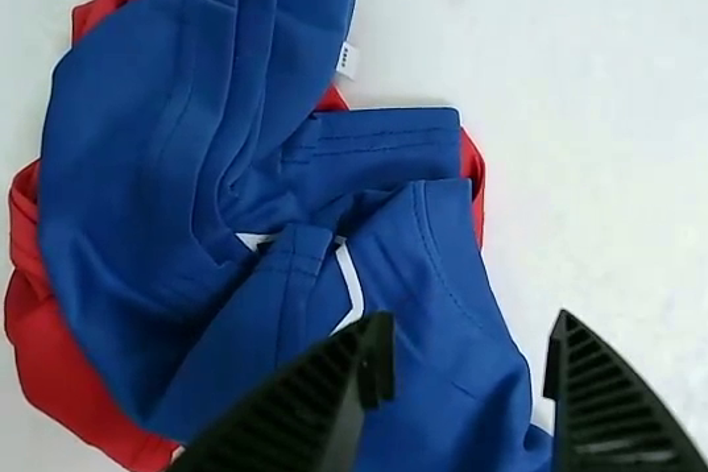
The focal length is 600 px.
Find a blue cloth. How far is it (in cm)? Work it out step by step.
Pixel: (199, 194)
Opposite edges: (75, 338), (472, 223)
Size in the image = √((472 − 75)² + (338 − 223)²) = 413 px
Real size ≈ 14.0 cm
Distance = focal length × real size ÷ size in the image = 600 × 14.0 ÷ 413 = 20.3 cm
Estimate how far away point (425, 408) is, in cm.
22.2
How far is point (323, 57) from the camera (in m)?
0.226
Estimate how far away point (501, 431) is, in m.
0.220
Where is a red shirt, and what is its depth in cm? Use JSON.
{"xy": [53, 340], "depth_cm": 21.3}
